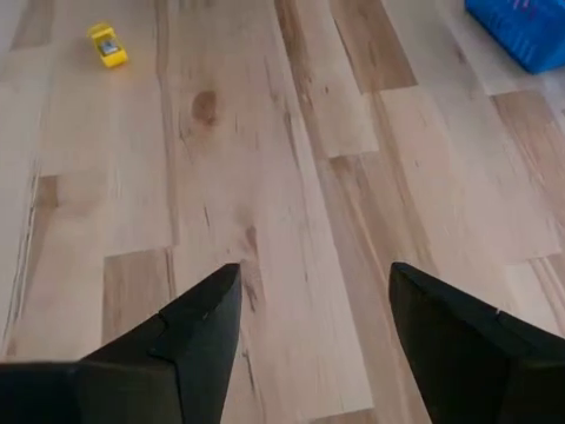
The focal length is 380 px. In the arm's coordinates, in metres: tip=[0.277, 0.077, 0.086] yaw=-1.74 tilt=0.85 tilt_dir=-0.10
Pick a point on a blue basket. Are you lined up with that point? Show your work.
Blue basket: at (549, 34)
Spot straight below the gripper: (320, 339)
Gap right in the image ≈ 0.156 m
Gap up in the image ≈ 0.182 m
Image right, in the arm's axes = (cos(yaw), sin(yaw)) = (cos(-1.74), sin(-1.74)) = (-0.168, -0.986)
Image up, in the arm's axes = (-sin(yaw), cos(yaw)) = (0.986, -0.168)
Move = gap right × image right + gap up × image up = 0.156 × (-0.168, -0.986) + 0.182 × (0.986, -0.168) = (0.153, -0.184) m
New position = tip + move = (0.277, 0.077) + (0.153, -0.184) = (0.430, -0.107) m
Length of the move = √(0.153² + (-0.184)²) = 0.239 m
Lined up (within 0.02 m)? 0.239 ≥ 0.02, so no
